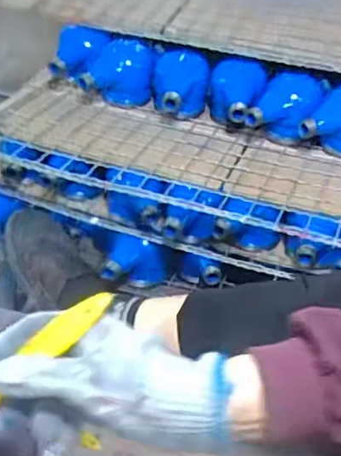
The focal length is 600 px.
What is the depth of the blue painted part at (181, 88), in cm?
87.2
